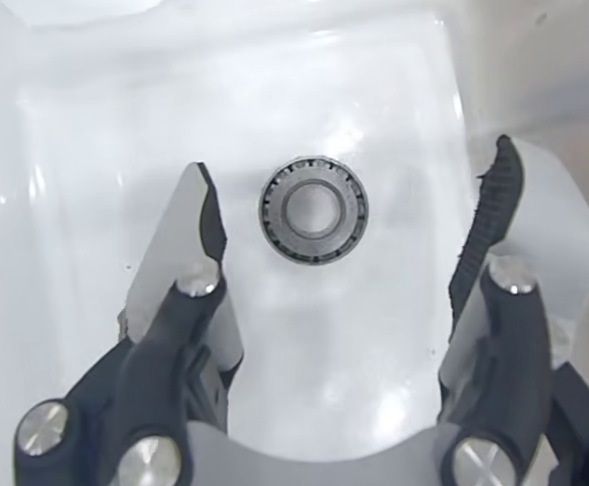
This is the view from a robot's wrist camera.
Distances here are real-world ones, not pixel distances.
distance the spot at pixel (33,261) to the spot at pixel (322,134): 11.9 cm
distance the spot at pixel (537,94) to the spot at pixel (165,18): 13.6 cm
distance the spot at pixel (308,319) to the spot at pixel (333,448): 5.2 cm
